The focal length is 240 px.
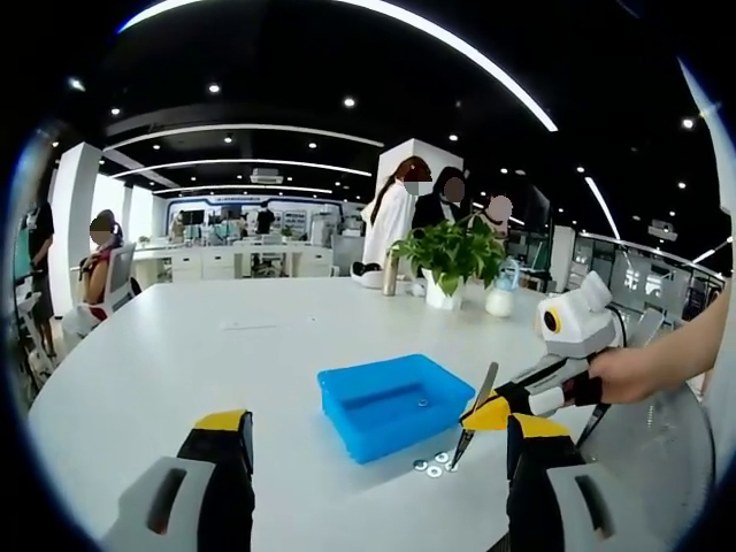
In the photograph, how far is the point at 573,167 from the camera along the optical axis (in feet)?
7.581

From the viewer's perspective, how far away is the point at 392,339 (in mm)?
551

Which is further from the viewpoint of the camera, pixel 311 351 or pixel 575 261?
pixel 575 261

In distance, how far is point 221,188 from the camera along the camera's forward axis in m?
4.094

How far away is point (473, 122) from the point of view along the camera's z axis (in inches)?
86.77

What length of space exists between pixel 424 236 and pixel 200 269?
2329 millimetres

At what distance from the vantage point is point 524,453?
0.216ft

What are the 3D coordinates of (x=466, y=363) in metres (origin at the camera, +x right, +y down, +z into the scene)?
(0.168, 0.133, 0.463)

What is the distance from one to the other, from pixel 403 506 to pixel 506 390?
15.7 centimetres

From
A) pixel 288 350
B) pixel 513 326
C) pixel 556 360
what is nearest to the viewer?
pixel 556 360

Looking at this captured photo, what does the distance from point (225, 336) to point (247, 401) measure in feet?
0.787

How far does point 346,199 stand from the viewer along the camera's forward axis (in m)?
4.883

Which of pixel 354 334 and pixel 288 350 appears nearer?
pixel 288 350

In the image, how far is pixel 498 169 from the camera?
3243 millimetres

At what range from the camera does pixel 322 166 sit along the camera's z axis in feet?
13.630

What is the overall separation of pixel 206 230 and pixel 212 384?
5.175 meters

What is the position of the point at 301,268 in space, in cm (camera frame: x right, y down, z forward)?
(-97.1, -35.6, 275.6)
